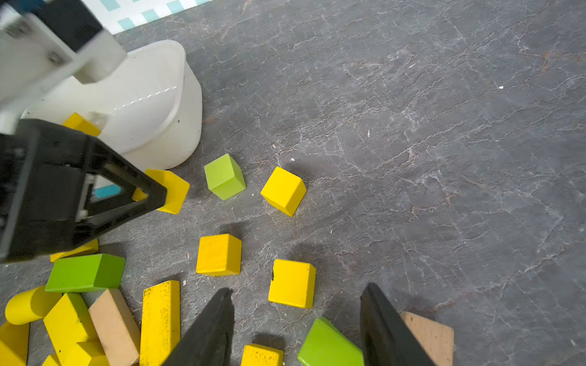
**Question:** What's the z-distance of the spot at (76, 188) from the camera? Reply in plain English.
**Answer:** The spot at (76, 188) has a depth from the camera of 148 mm.

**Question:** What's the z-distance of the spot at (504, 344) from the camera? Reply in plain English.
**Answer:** The spot at (504, 344) has a depth from the camera of 181 mm.

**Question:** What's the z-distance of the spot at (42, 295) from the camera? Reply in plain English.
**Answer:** The spot at (42, 295) has a depth from the camera of 268 mm.

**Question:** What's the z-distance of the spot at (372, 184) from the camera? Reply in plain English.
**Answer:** The spot at (372, 184) has a depth from the camera of 248 mm.

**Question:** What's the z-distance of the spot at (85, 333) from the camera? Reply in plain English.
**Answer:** The spot at (85, 333) has a depth from the camera of 245 mm.

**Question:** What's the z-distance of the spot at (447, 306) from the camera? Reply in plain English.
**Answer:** The spot at (447, 306) has a depth from the camera of 197 mm.

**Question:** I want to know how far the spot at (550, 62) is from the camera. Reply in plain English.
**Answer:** Seen from the camera, the spot at (550, 62) lies at a depth of 250 mm.

